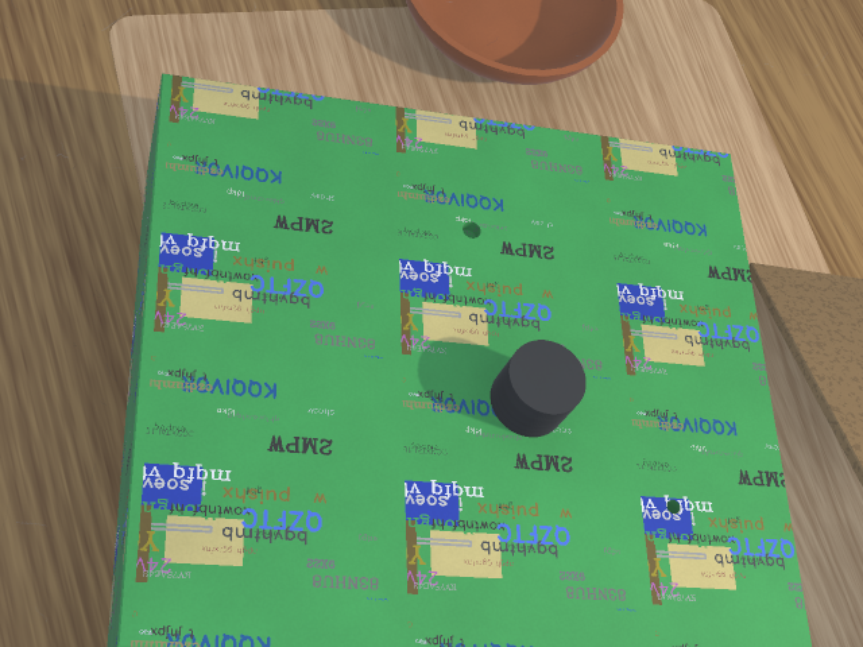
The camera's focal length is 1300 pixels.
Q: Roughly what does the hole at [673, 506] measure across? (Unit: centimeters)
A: 0.4
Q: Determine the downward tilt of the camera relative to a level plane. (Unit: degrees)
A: 59
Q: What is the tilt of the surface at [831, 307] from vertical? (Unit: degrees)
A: 65
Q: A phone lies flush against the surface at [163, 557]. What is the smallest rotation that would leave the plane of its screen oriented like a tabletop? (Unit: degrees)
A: 0
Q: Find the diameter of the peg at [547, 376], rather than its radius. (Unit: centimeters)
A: 2.4
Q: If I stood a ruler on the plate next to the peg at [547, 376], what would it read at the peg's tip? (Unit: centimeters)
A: 1.8
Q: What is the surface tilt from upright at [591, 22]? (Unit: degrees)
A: 36
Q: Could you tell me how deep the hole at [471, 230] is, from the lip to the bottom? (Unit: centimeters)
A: 0.5
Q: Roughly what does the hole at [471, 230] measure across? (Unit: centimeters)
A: 0.6
